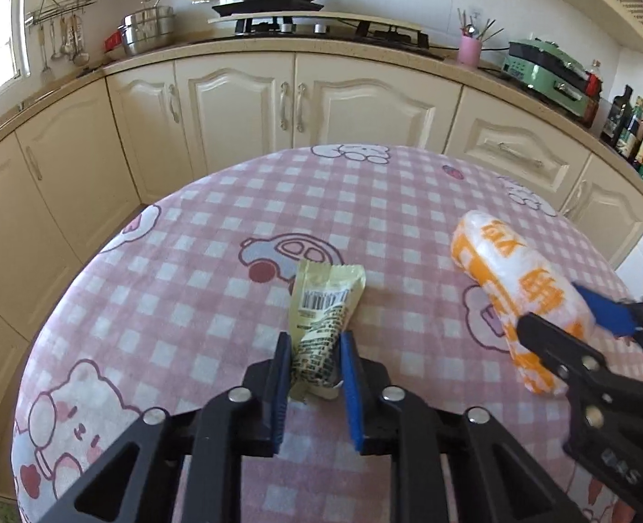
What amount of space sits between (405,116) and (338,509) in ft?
2.335

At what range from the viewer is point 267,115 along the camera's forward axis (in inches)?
27.62

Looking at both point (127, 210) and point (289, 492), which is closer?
point (289, 492)

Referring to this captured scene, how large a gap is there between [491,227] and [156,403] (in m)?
0.193

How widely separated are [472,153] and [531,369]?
64.6 cm

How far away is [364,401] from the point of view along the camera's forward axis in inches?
2.98

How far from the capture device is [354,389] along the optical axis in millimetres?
81

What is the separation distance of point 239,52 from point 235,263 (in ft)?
2.333

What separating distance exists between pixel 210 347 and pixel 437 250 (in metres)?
0.152

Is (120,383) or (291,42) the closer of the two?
(120,383)

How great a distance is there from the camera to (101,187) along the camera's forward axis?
886mm

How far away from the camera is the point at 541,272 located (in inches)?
4.41

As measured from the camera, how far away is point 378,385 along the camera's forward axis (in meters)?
0.084

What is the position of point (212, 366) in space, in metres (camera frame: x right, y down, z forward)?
(-0.050, 0.049, 0.118)

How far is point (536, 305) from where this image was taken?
108mm

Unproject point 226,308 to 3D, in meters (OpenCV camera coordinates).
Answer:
(-0.049, 0.025, 0.140)

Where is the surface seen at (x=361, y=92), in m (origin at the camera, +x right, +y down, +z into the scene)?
(0.098, -0.405, 0.587)

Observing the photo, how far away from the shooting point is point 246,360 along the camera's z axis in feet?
0.402

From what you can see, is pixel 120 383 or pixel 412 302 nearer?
pixel 120 383

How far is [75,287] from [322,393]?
6.79 inches

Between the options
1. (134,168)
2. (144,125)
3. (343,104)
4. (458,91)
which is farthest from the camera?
(134,168)

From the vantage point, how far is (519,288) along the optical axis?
0.115 meters

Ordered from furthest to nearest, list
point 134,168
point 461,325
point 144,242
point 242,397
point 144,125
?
point 134,168, point 144,125, point 144,242, point 461,325, point 242,397
